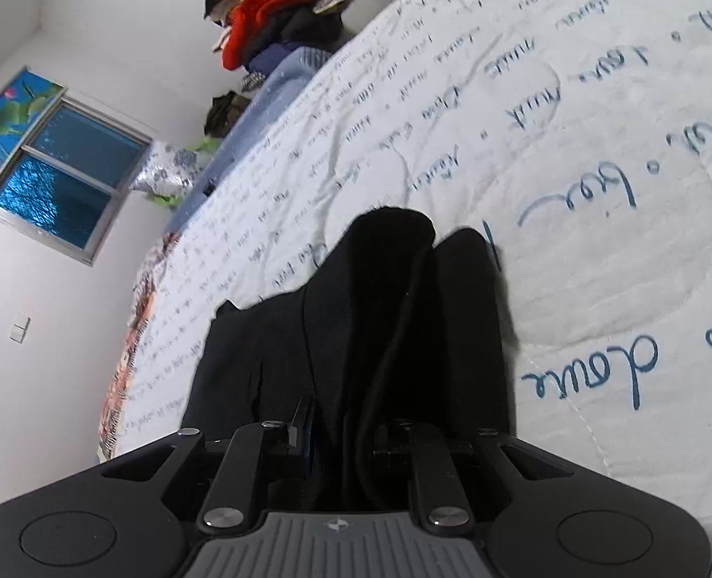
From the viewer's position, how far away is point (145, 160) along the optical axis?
2.202 metres

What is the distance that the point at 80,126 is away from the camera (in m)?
2.093

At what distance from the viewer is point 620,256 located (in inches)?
3.78

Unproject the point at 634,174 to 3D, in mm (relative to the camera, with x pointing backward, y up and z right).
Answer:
(-99, 40, 93)

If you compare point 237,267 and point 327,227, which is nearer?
point 327,227

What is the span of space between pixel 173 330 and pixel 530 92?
1.920 ft

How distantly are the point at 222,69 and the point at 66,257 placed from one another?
171.5 centimetres

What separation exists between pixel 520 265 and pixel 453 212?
0.051 meters

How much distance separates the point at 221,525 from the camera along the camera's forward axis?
4.8 cm

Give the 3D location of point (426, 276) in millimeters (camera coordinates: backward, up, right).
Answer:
(-123, 4, 23)

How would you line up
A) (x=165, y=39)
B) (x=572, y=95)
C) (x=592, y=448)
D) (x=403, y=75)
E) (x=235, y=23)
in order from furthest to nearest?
1. (x=165, y=39)
2. (x=235, y=23)
3. (x=403, y=75)
4. (x=572, y=95)
5. (x=592, y=448)

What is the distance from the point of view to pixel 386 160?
0.240 metres

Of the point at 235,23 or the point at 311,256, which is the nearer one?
the point at 311,256

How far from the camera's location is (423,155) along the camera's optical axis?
0.209 metres

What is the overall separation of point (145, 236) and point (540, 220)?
2.599 m

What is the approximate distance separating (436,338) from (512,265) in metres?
0.044

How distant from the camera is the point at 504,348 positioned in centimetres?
11.3

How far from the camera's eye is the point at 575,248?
110mm

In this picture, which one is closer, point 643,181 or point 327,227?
point 643,181

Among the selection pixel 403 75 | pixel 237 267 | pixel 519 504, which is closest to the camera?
pixel 519 504

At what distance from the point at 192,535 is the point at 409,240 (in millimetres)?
108

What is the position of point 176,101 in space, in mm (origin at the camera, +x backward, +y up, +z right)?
(-2572, 1536, -1409)

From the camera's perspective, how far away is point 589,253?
0.346ft
